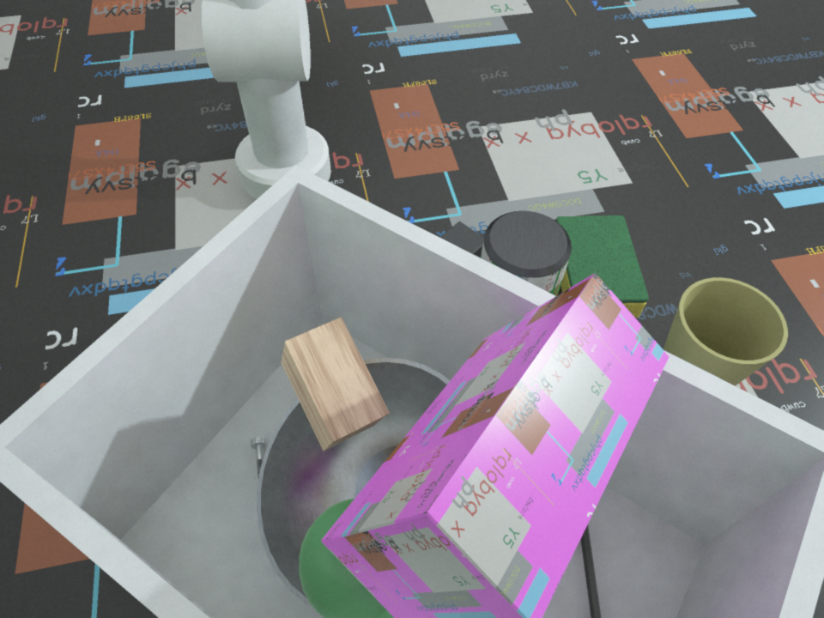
Is the box near column 504, row 464 more than 10 cm from where the picture was taken?
[a] No
[b] Yes
[b]

Camera distance of the cup near column 726, row 329?
[a] 230 cm
[b] 141 cm
[c] 87 cm
[d] 53 cm
[d]

Checking: how far is the point at column 730, row 293 from the cup near column 726, row 329?
[a] 4 cm
[b] 13 cm
[c] 2 cm
[d] 7 cm
[a]

I wonder if the point at column 10, row 18 is further away from the camera than the bolt near column 258, row 446.
[a] Yes
[b] No
[a]

